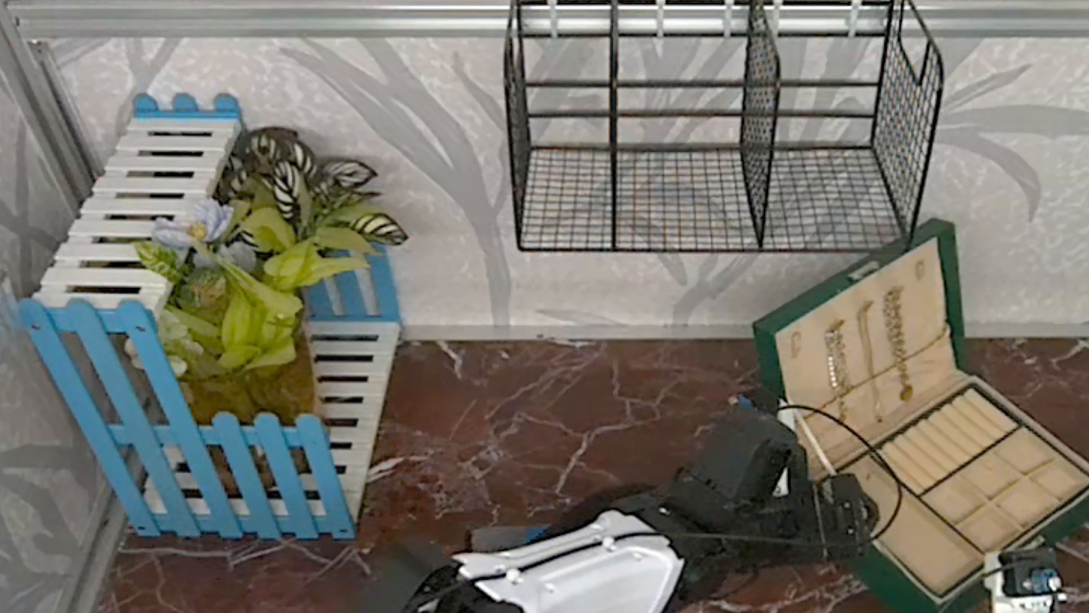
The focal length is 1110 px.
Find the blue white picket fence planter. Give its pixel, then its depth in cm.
(97, 329), 86.7 cm
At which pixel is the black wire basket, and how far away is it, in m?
(640, 122), 1.078 m
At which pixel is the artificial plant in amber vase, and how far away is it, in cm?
(240, 279), 89.9 cm
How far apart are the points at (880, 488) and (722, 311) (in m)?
0.310
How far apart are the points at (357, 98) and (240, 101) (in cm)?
11.2
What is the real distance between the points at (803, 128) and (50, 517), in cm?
82.5
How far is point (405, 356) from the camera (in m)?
1.214
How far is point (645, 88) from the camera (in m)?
1.053
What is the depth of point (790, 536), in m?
0.882
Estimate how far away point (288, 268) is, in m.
0.939
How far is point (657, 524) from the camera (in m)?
0.746
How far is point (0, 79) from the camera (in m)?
0.979
